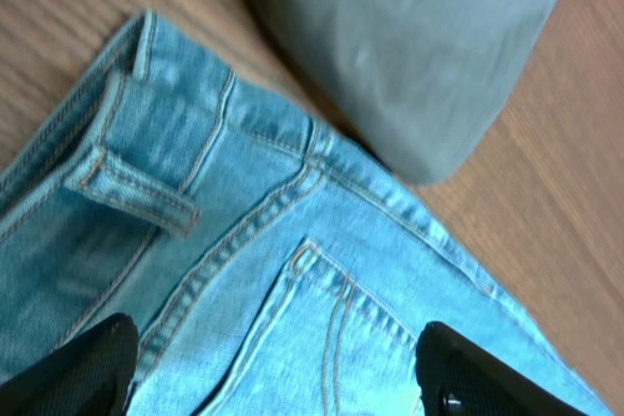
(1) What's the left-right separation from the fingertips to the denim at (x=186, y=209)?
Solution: 3.5 centimetres left
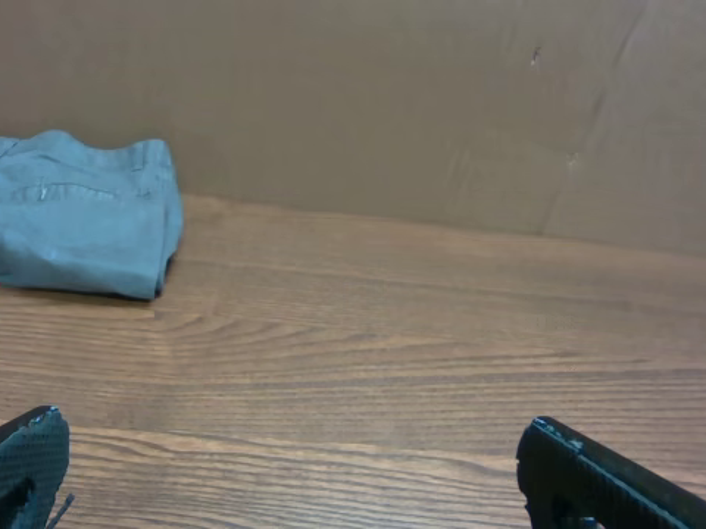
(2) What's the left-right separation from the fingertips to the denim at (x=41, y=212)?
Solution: 22.9 centimetres left
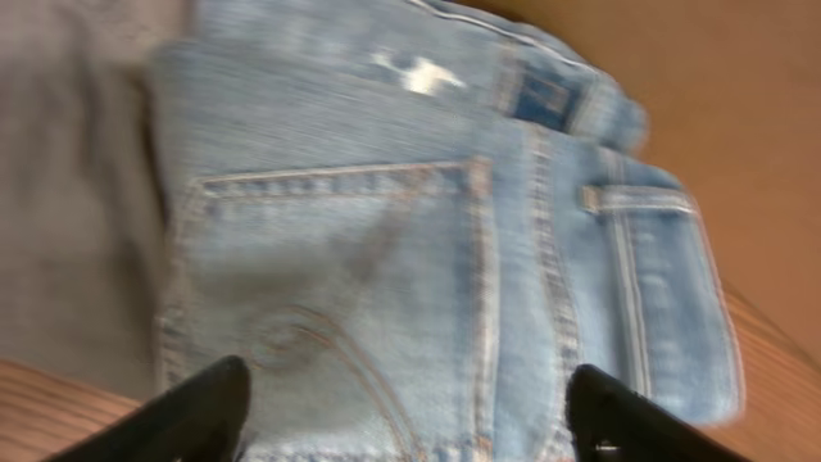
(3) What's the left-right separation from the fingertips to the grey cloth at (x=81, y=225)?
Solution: 13.9 centimetres left
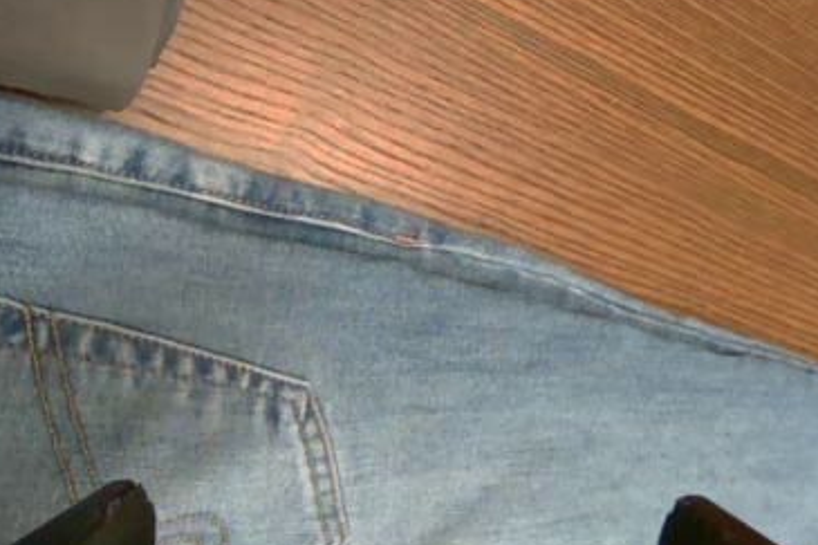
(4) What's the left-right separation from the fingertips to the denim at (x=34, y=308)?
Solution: 10.2 centimetres left
